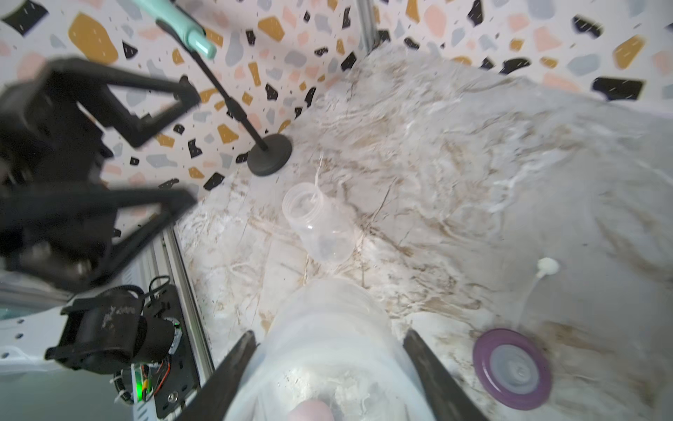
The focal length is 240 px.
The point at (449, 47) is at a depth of 53.0 cm.
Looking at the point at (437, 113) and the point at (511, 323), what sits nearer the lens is the point at (511, 323).
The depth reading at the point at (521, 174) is 35.2 cm.
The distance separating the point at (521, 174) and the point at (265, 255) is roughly 43.5 cm.
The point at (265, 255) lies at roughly 43.7 cm from the camera.
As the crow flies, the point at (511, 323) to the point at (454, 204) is 16.1 cm.
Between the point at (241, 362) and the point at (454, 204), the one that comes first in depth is the point at (241, 362).
